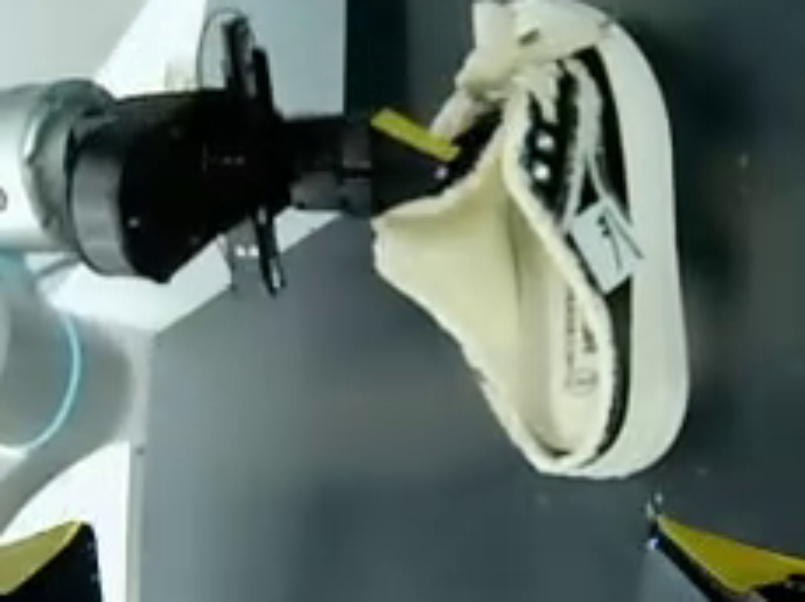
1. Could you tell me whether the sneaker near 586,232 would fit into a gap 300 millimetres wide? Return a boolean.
true
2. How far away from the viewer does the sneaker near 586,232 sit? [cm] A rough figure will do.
30 centimetres
